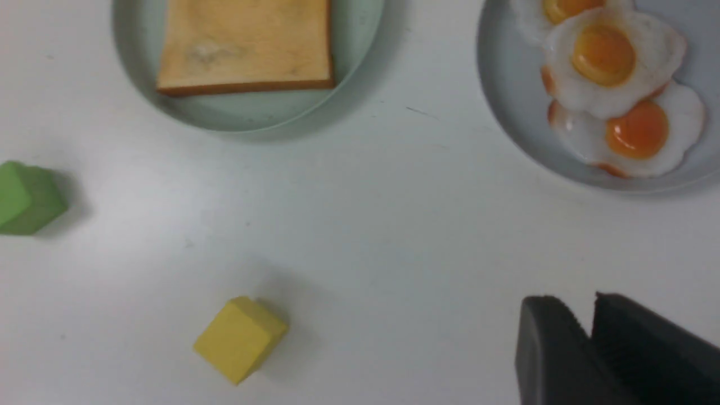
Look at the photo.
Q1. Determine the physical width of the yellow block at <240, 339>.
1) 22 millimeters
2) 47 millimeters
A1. 2

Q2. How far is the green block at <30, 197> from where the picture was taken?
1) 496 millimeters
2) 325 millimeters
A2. 2

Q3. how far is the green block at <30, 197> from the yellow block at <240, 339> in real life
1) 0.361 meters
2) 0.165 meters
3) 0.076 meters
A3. 2

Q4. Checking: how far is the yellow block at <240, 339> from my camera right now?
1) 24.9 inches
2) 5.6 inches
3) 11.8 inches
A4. 3

